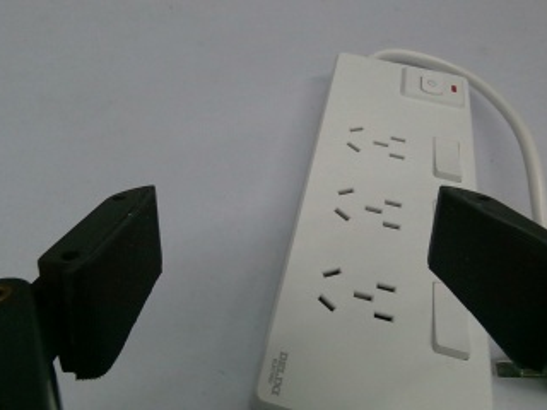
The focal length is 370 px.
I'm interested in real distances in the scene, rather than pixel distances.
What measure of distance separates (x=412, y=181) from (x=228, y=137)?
0.11 metres

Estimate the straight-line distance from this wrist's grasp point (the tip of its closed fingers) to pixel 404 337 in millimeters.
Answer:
73

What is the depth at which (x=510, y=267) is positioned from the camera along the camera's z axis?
0.08 m

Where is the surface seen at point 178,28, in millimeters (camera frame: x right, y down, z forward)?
(-74, -139, 289)

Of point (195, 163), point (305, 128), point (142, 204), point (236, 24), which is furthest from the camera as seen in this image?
point (236, 24)

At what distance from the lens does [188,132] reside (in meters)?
0.23

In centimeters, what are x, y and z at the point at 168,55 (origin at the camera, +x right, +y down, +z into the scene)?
(-7.7, -10.9, 27.0)

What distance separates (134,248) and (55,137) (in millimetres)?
178

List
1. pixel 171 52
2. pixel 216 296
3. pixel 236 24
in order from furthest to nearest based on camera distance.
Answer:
pixel 236 24 → pixel 171 52 → pixel 216 296

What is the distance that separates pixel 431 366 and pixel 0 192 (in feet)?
0.74

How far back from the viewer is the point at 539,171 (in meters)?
0.19

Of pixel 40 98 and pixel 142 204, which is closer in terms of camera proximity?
pixel 142 204

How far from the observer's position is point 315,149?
0.645ft

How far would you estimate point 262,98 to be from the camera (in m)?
0.25

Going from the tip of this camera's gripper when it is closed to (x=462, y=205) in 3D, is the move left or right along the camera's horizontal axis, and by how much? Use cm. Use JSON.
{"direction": "right", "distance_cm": 3.7}

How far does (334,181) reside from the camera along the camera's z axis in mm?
185

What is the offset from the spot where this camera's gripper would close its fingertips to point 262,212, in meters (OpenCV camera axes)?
(-0.016, 0.002, 0.092)

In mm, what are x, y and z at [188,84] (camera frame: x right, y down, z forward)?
(-58, -83, 255)

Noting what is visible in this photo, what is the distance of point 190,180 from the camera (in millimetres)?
212

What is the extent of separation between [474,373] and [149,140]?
0.20 m

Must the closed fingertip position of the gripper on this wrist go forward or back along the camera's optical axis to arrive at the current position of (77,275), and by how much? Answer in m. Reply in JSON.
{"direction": "back", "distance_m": 0.046}

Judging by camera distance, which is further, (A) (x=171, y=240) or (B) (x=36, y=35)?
(B) (x=36, y=35)

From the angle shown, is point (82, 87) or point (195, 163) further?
point (82, 87)

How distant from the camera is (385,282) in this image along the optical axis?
0.515 ft

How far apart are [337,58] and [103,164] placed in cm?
16.0

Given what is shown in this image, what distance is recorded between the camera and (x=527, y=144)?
200mm

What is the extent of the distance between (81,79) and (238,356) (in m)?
0.21
